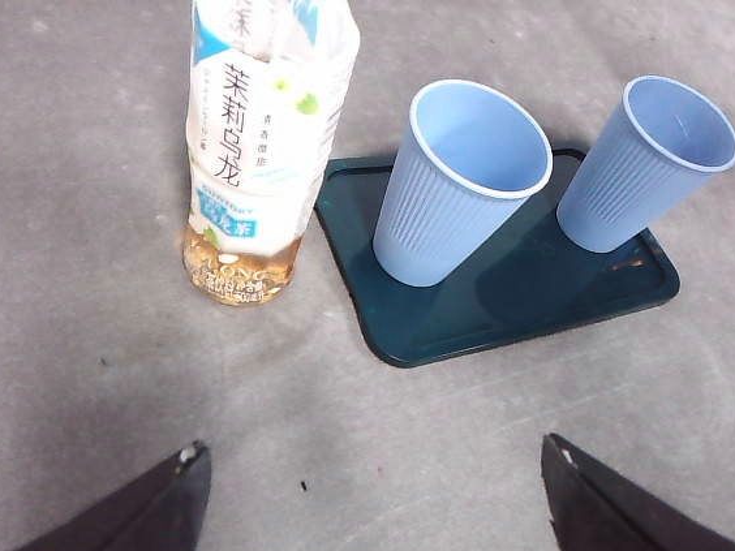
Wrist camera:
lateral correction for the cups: right
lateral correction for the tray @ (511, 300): right
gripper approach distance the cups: 19.3cm
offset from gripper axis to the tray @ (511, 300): right 9.1cm, then down 6.2cm
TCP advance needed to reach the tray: 27.8cm
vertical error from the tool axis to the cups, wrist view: up 3.0cm
